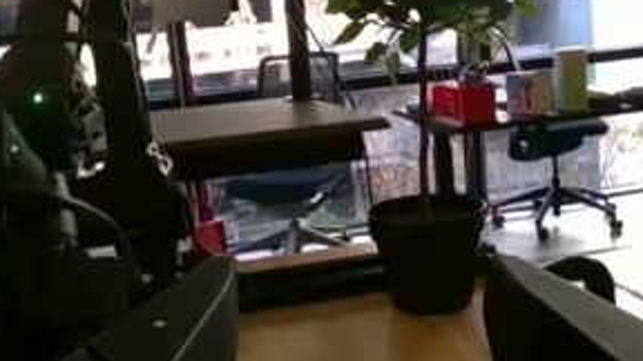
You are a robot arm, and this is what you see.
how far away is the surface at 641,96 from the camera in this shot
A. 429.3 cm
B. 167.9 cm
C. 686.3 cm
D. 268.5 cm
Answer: D.
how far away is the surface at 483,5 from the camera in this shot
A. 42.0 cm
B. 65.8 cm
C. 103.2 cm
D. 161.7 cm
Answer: B.
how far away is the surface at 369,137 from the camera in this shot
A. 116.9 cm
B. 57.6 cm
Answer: A.
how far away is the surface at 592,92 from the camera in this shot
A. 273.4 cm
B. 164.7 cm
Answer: A.
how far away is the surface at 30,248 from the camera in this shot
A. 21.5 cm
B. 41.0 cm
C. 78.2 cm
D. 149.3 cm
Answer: B.
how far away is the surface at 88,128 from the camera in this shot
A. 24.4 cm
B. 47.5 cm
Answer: B.
